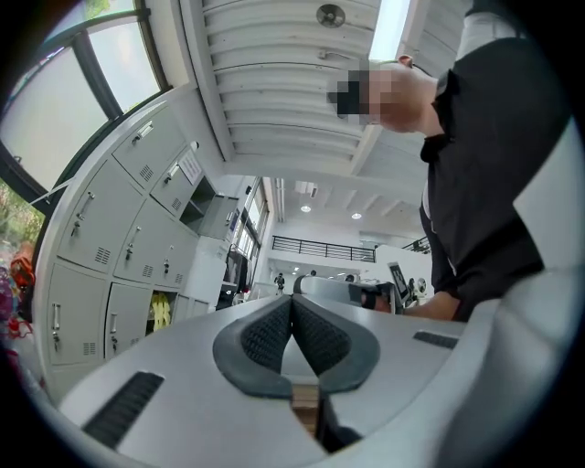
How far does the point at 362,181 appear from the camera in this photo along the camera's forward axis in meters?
1.722

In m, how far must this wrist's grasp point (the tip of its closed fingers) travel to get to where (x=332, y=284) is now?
0.044

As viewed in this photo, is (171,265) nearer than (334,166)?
Yes

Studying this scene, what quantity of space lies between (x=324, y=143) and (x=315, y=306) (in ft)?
6.614

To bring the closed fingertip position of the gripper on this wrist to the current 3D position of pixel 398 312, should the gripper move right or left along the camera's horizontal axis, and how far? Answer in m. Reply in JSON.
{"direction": "right", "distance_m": 0.135}

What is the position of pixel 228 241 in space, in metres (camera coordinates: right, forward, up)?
(-1.147, 2.394, -0.172)

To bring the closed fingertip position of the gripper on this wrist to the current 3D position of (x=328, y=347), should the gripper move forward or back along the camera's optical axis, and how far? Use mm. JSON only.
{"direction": "back", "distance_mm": 44}

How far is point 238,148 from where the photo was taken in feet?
6.048

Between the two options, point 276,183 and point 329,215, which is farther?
point 329,215

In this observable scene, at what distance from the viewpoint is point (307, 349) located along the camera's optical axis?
0.085 meters

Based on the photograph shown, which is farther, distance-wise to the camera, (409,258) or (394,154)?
(409,258)

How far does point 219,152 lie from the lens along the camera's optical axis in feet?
5.566

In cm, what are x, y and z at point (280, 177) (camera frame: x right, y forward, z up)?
(-17.1, 194.6, 80.4)

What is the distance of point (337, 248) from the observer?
5.493 m

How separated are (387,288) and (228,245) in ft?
8.479

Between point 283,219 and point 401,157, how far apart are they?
14.938 feet

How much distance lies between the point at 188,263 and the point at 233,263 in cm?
152.3

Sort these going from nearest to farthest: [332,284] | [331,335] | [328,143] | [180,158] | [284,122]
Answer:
[331,335] → [332,284] → [180,158] → [284,122] → [328,143]

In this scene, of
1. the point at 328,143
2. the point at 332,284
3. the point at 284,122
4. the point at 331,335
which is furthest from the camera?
the point at 328,143

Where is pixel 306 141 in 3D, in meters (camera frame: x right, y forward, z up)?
(0.197, 1.633, 1.211)

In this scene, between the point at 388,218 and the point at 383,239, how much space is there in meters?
1.030

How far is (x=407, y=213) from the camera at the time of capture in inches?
179.03

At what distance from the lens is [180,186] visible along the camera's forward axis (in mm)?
745

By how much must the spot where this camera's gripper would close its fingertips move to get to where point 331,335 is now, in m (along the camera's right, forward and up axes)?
(0.014, -0.044, -0.005)

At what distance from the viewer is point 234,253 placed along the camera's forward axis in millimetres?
2465

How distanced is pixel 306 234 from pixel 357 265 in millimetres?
2538

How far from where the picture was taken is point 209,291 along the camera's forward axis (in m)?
1.162
